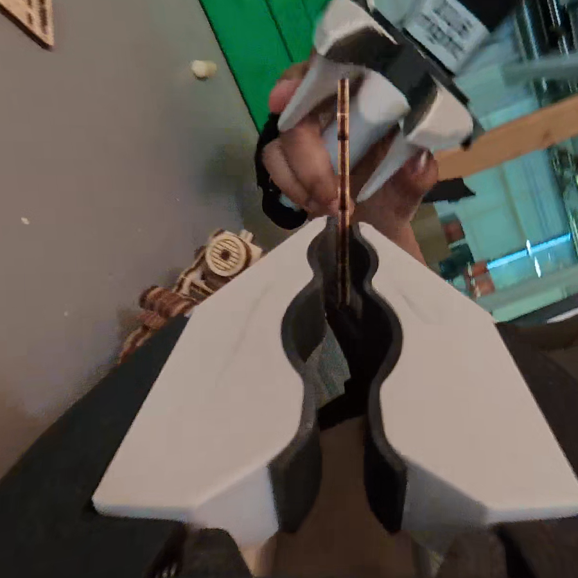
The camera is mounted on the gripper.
From where the picture was taken, the surface at [403, 209] is about 0.294 m away.
Relative to the camera, the surface at [297, 322] sits at a depth of 0.099 m.
Between the surface at [244, 400] and the surface at [550, 128], the one that lies farther from the camera is the surface at [550, 128].
The camera sees the surface at [304, 542] at a depth of 0.234 m.
The z-distance from the camera to the surface at [377, 309] is 0.100 m.
The depth of the surface at [314, 200] is 0.286 m.
